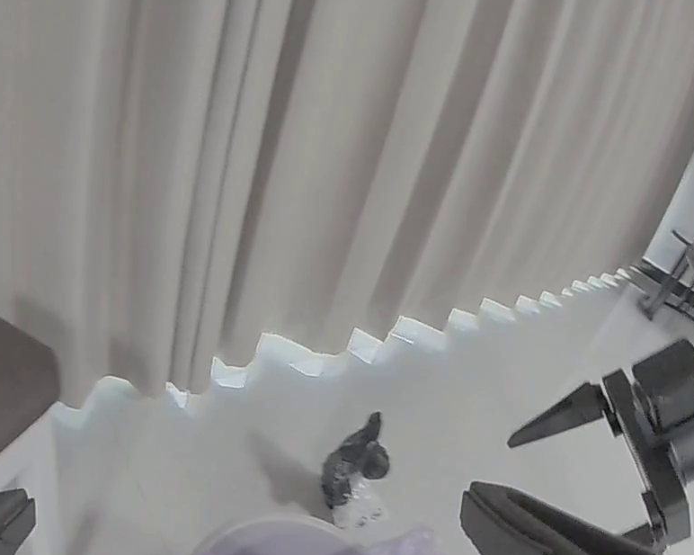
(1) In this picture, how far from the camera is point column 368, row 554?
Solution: Its depth is about 46.1cm.
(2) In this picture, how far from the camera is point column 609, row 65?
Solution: Its depth is about 130.4cm.
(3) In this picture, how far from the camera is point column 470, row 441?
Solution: Its depth is about 104.5cm.
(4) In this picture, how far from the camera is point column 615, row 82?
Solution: Its depth is about 134.7cm.
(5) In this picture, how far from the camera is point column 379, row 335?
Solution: Its depth is about 120.7cm.
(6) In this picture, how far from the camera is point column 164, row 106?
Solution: Its depth is about 56.1cm.
